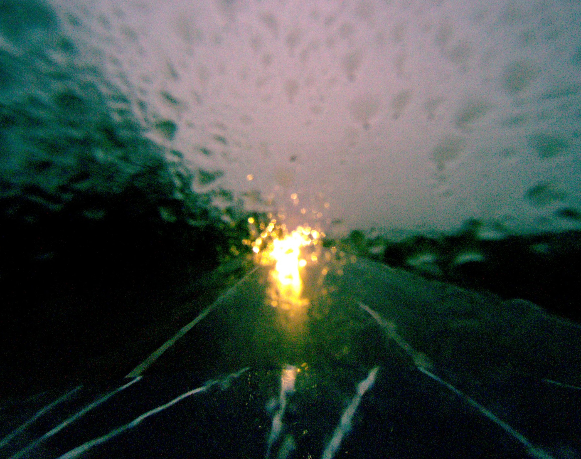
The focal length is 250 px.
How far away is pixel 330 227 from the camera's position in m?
2.95

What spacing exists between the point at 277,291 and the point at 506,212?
21.4 feet

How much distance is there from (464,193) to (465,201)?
0.54 ft

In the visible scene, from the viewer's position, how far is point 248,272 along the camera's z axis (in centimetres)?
1286

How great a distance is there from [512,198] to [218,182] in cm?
3366

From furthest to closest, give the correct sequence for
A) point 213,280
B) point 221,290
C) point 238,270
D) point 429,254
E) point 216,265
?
point 429,254 → point 216,265 → point 238,270 → point 213,280 → point 221,290

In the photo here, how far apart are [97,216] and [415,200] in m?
12.9

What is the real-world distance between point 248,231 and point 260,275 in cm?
3299

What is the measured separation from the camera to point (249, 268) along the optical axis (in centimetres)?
1519

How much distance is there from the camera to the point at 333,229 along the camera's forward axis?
2649mm

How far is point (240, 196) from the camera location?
57.8 metres

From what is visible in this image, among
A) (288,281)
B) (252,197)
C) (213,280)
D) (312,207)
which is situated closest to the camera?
(312,207)

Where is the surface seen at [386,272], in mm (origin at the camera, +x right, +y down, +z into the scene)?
(4421, 2000, 11730)

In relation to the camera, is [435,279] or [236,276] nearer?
[435,279]

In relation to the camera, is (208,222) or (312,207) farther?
(208,222)

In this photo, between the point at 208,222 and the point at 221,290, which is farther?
the point at 208,222

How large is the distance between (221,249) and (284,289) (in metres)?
23.0

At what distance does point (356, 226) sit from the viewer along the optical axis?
2.82m

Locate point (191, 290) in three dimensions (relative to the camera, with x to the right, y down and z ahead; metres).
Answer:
(-3.72, 2.29, 9.38)

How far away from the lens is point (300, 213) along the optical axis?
9.22 feet

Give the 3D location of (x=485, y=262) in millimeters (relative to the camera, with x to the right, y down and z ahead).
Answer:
(14742, 2541, 19151)

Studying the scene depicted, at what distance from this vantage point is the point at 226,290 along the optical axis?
8.75m

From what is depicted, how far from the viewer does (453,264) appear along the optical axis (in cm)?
1841
